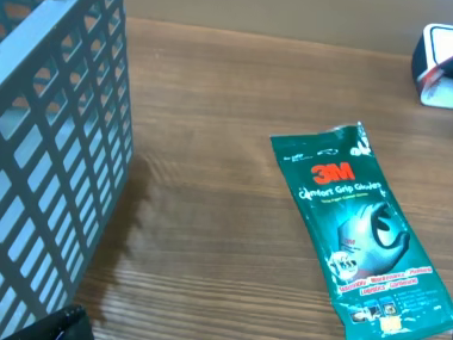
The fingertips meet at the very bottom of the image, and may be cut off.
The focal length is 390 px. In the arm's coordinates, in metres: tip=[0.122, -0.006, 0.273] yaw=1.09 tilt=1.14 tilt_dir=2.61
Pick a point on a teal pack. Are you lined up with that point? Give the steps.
Teal pack: at (391, 300)
Spot straight below the gripper: below the picture
Gap right in the picture ~ 0.147 m
Gap up in the picture ~ 0.126 m
Picture right, in the arm's axes = (cos(yaw), sin(yaw)) = (cos(1.09), sin(1.09)) = (0.462, 0.887)
Picture up, in the arm's axes = (-sin(yaw), cos(yaw)) = (-0.887, 0.462)
Move = gap right * picture right + gap up * picture up = 0.147 * (0.462, 0.887) + 0.126 * (-0.887, 0.462) = (-0.044, 0.189) m
New position = tip + move = (0.122, -0.006) + (-0.044, 0.189) = (0.078, 0.183) m
Distance to move = sqrt((-0.044)**2 + 0.189**2) = 0.194 m
Lined up (within 0.02 m)? 0.194 >= 0.02, so no
